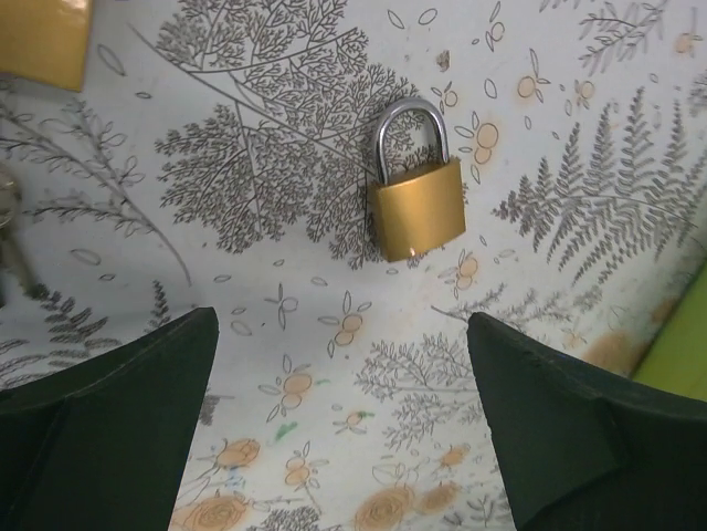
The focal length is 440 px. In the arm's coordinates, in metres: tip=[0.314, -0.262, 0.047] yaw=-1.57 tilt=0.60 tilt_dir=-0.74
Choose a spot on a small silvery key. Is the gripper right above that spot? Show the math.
Small silvery key: at (28, 282)
Where the gripper would land: (311, 286)
Offset right in the picture ≈ -0.092 m
Offset up in the picture ≈ 0.019 m
Picture right, in the arm's axes = (cos(yaw), sin(yaw)) = (cos(-1.57), sin(-1.57)) = (0.001, -1.000)
Picture up, in the arm's axes = (-sin(yaw), cos(yaw)) = (1.000, 0.001)
Move = offset right · picture right + offset up · picture up = -0.092 · (0.001, -1.000) + 0.019 · (1.000, 0.001) = (0.019, 0.092) m
Goal = tip + move = (0.314, -0.262) + (0.019, 0.092) = (0.333, -0.170) m
Distance to move = √(0.019² + 0.092²) = 0.094 m
Lined up (within 0.02 m)? 0.094 ≥ 0.02, so no
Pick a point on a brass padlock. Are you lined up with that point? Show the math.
Brass padlock: at (418, 205)
Where the gripper would land: (311, 286)
Offset right in the picture ≈ 0.037 m
Offset up in the picture ≈ 0.033 m
Picture right, in the arm's axes = (cos(yaw), sin(yaw)) = (cos(-1.57), sin(-1.57)) = (0.001, -1.000)
Picture up, in the arm's axes = (-sin(yaw), cos(yaw)) = (1.000, 0.001)
Move = offset right · picture right + offset up · picture up = 0.037 · (0.001, -1.000) + 0.033 · (1.000, 0.001) = (0.033, -0.037) m
Goal = tip + move = (0.314, -0.262) + (0.033, -0.037) = (0.347, -0.299) m
Distance to move = √(0.033² + (-0.037)²) = 0.050 m
Lined up (within 0.02 m)? 0.050 ≥ 0.02, so no
